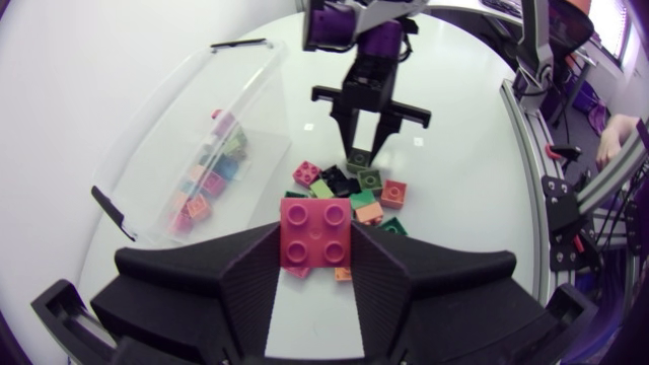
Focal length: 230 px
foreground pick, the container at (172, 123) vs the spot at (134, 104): The container at (172, 123).
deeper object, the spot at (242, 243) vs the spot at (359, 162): The spot at (359, 162).
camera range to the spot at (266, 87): 0.27 metres.
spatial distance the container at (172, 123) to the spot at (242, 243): 0.34 metres.
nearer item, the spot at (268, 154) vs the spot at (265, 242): The spot at (265, 242).
